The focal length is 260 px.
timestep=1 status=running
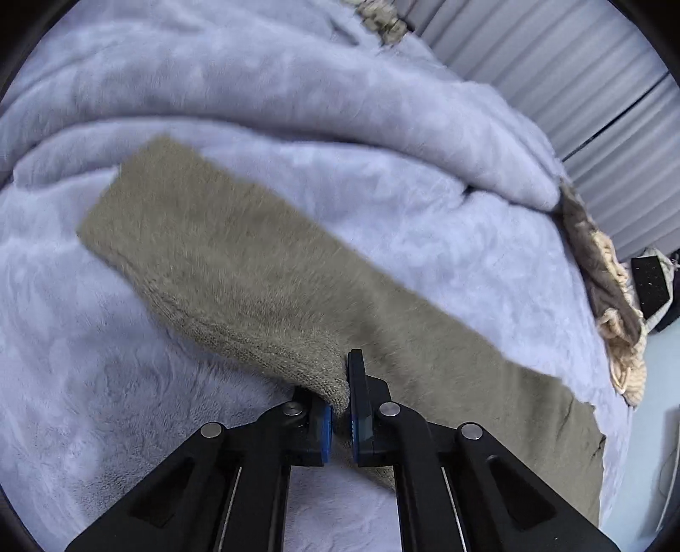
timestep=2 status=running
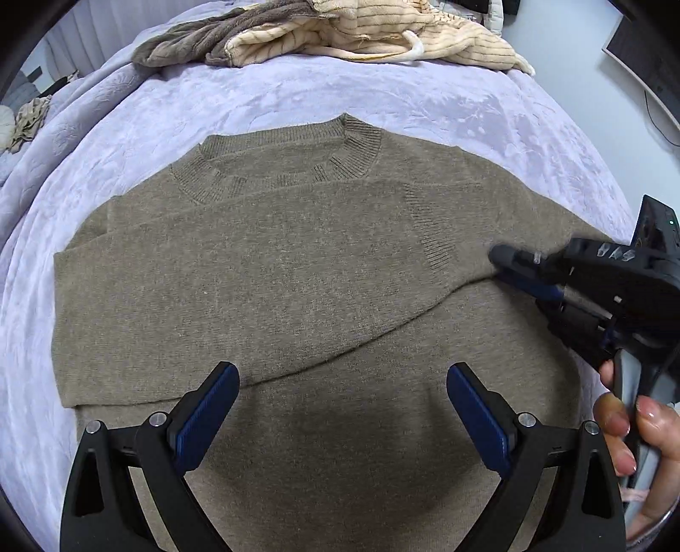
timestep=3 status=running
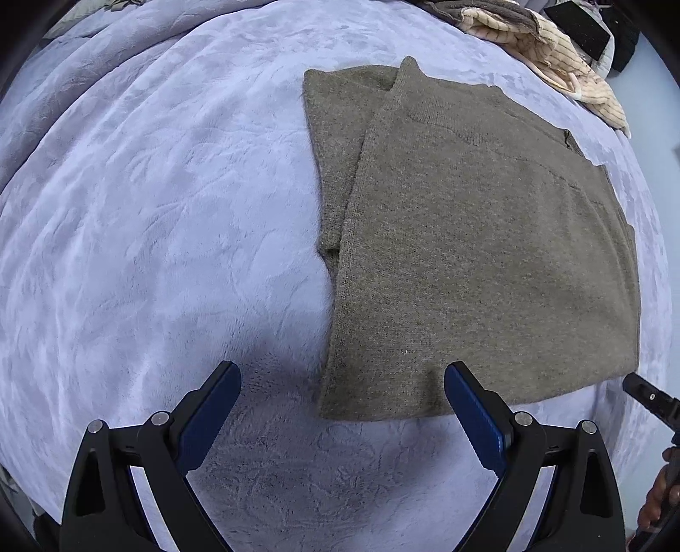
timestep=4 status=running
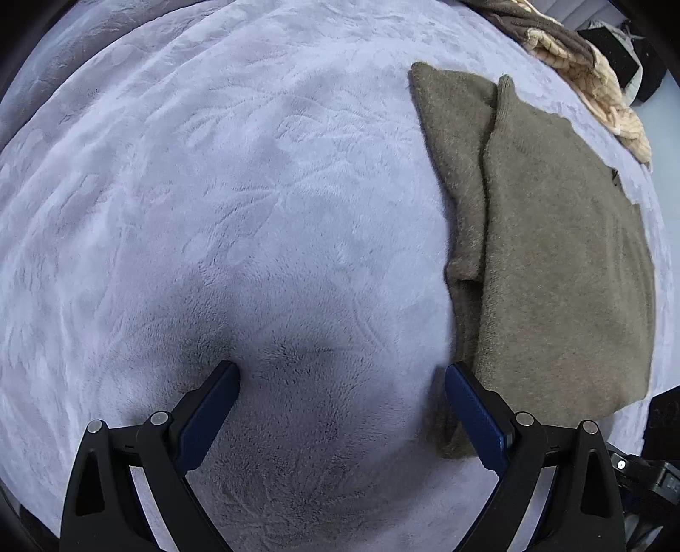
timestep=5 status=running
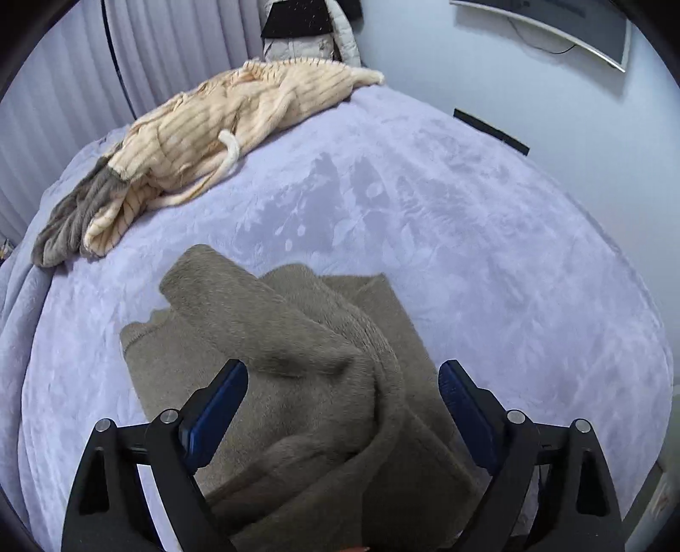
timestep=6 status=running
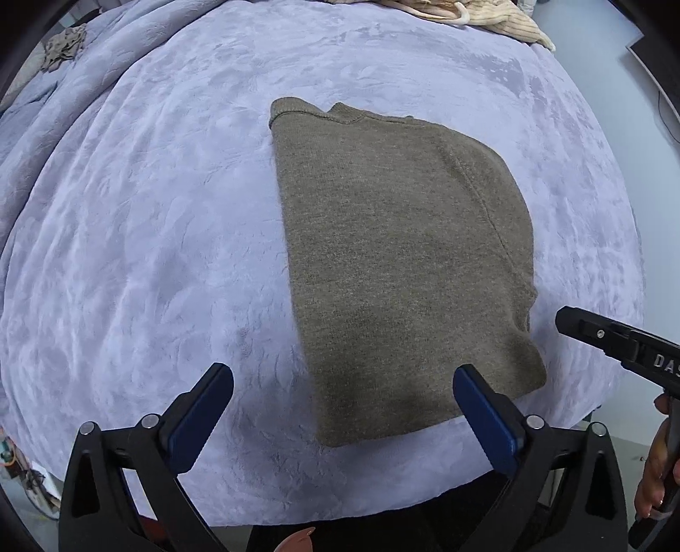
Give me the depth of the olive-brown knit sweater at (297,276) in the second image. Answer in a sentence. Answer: The distance between the lens and the olive-brown knit sweater at (297,276) in the second image is 16 cm.
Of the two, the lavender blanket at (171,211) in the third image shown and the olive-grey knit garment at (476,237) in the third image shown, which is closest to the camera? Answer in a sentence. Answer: Comparing the lavender blanket at (171,211) in the third image shown and the olive-grey knit garment at (476,237) in the third image shown, the smaller distance from the camera belongs to the lavender blanket.
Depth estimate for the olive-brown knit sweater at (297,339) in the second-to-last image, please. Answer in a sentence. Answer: The depth of the olive-brown knit sweater at (297,339) in the second-to-last image is 17 cm.
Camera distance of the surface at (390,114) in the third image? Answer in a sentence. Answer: From the lens, the surface at (390,114) in the third image is about 16 cm away.
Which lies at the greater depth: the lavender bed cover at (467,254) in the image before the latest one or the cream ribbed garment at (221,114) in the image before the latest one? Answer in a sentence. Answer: Checking the lavender bed cover at (467,254) in the image before the latest one against the cream ribbed garment at (221,114) in the image before the latest one, the farther from the camera turns out to be the cream ribbed garment.
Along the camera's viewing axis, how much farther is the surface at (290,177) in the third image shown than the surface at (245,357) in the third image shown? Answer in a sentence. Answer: Along the viewing axis, the surface at (290,177) in the third image shown lies beyond the surface at (245,357) in the third image shown by 2 cm.
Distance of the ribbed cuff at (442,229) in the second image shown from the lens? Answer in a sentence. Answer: The camera's distance to the ribbed cuff at (442,229) in the second image shown comes out to 18 cm.
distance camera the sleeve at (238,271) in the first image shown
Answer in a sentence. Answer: The range from the camera to the sleeve at (238,271) in the first image shown is 11 cm.
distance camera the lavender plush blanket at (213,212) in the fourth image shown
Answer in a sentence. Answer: Seen from the camera, the lavender plush blanket at (213,212) in the fourth image shown lies at a depth of 8 cm.
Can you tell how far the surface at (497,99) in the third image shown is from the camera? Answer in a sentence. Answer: Relative to the camera, the surface at (497,99) in the third image shown sits at a depth of 18 cm.
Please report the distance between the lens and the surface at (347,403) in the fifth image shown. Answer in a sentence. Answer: The photo places the surface at (347,403) in the fifth image shown at a depth of 16 cm.
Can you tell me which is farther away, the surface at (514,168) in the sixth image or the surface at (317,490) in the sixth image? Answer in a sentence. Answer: Between the surface at (317,490) in the sixth image and the surface at (514,168) in the sixth image, the one that lies farther from the camera is the surface at (514,168) in the sixth image.
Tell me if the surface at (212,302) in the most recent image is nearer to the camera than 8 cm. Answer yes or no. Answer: no
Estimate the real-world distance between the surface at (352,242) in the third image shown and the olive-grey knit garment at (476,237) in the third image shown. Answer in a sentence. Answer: The distance from the surface at (352,242) in the third image shown to the olive-grey knit garment at (476,237) in the third image shown is 8 cm.
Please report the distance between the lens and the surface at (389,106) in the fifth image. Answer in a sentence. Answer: The surface at (389,106) in the fifth image is at a depth of 40 cm.
